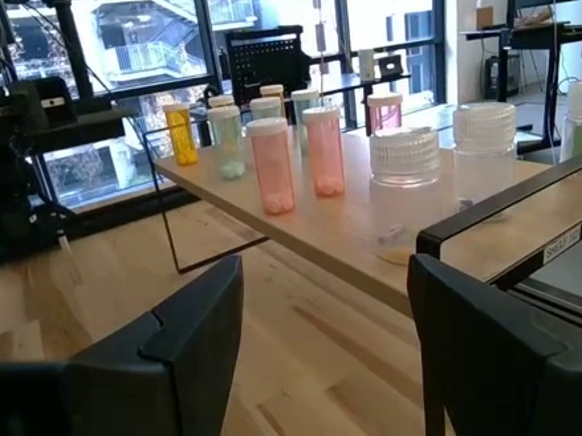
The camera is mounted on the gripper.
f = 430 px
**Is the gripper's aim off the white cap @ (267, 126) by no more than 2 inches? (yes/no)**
yes

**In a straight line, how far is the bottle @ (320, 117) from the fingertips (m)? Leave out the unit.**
0.193

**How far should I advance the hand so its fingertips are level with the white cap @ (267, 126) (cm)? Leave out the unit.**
17.8

